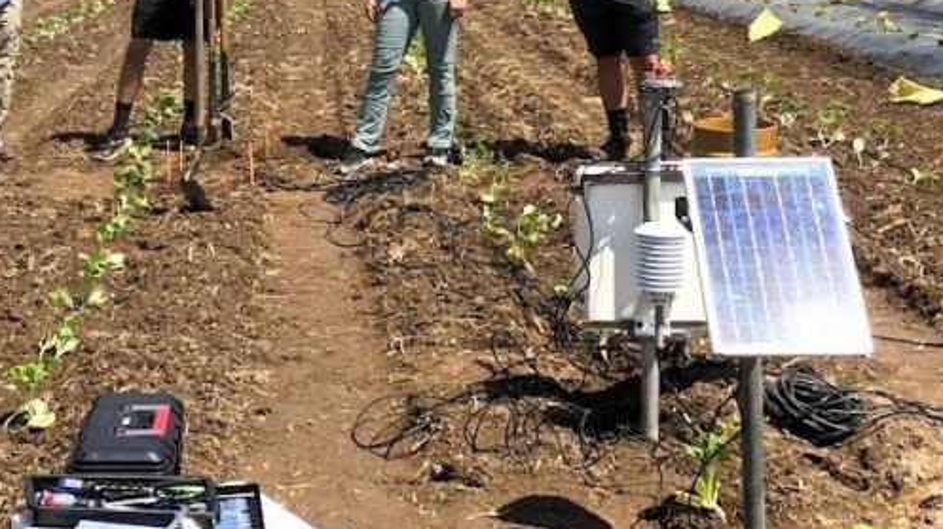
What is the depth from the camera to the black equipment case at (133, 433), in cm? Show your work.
Opposite edges: (76, 433), (184, 433)
True size across the line of sight ≈ 29.9 cm
Size in pixels = 184 - 76 = 108 px
Focal length ≈ 1260 px
Distance = focal length * true size / size in pixels = 1260 * 29.9 / 108 = 348.8 cm
